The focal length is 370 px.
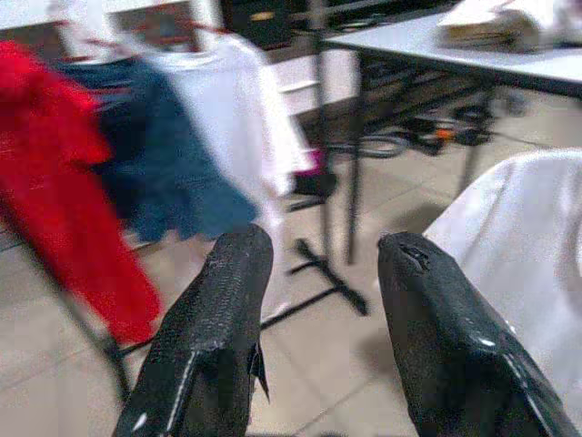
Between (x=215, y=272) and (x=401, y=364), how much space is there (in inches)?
1.78

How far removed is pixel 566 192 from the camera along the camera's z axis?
1.333 feet

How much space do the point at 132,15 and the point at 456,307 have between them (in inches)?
46.23

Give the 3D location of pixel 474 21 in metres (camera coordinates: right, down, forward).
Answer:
(0.309, -0.336, 0.637)

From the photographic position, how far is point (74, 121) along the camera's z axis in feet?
1.725

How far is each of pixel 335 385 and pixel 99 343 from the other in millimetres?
573

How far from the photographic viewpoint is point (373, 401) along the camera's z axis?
88.0 centimetres

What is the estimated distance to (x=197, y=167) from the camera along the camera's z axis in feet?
2.112

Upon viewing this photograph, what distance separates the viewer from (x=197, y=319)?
0.062 metres

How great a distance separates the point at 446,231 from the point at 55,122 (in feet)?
1.856

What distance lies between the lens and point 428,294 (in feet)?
0.226

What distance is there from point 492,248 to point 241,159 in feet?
1.566

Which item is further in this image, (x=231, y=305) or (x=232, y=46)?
(x=232, y=46)

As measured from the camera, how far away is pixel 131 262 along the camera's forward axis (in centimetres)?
72.6

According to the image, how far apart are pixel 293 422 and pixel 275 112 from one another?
27.07 inches

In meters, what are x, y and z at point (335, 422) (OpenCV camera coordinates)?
(0.094, 0.467, 0.849)

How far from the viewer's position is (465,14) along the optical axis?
671mm

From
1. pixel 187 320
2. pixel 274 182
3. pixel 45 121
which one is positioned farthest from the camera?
pixel 274 182

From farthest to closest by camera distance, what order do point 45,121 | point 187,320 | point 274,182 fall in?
point 274,182
point 45,121
point 187,320

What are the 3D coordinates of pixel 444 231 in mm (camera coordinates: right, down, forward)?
(199, 18, 494)

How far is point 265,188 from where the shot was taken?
0.758 m

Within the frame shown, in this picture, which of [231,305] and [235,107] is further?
[235,107]

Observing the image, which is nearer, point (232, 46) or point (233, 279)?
point (233, 279)
